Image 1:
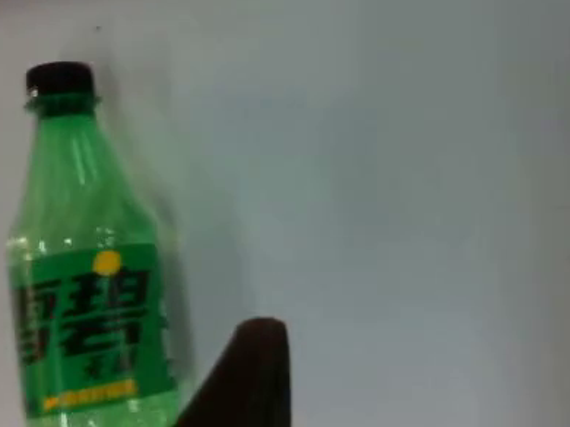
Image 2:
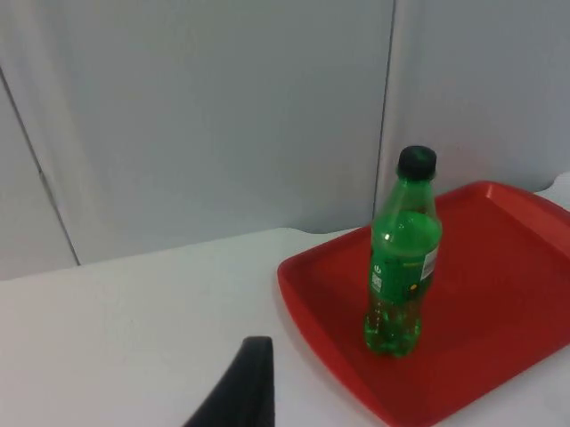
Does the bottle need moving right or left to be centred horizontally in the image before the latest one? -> Right
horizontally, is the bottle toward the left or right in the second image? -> Right
